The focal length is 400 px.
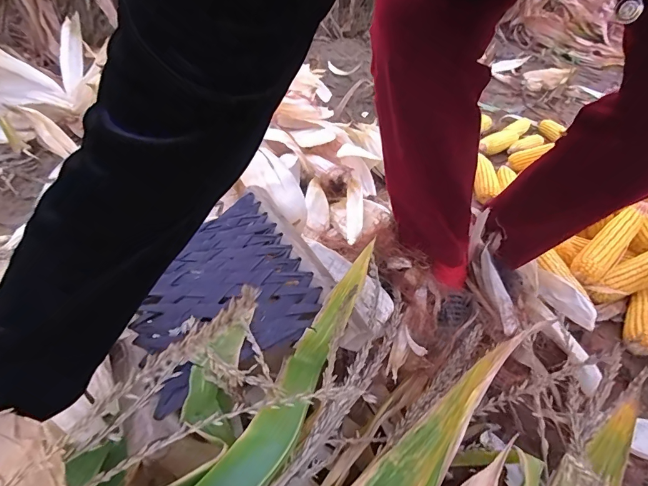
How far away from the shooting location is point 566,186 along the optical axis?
48.6cm

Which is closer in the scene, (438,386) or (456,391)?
(456,391)

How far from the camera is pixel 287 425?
0.31 metres

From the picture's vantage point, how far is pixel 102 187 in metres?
0.23

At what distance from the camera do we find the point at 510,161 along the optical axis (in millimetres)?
1062

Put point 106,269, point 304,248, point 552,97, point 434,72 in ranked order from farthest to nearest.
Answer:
point 552,97 > point 304,248 > point 434,72 > point 106,269

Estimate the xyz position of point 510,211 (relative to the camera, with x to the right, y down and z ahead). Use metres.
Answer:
(0.268, -0.045, 0.552)

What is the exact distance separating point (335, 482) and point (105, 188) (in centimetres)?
30.5

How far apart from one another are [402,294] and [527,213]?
212 mm

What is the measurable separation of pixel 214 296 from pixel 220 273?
34 millimetres

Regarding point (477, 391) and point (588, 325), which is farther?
point (588, 325)

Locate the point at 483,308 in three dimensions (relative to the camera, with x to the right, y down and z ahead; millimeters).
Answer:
(222, 92, 540)

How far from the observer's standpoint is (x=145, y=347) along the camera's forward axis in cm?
34.8

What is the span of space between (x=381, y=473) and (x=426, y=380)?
0.464ft

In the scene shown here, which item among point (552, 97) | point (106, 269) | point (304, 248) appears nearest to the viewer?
point (106, 269)

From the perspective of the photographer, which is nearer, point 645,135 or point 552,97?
point 645,135

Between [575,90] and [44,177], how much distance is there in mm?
2100

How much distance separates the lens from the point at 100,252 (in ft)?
0.81

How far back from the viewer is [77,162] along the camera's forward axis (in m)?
0.24

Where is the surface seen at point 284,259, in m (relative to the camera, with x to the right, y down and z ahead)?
(-0.042, 0.018, 0.437)

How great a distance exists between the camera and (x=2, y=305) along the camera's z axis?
0.28 meters

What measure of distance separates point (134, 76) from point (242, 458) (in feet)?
0.83

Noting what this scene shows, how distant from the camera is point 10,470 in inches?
10.36
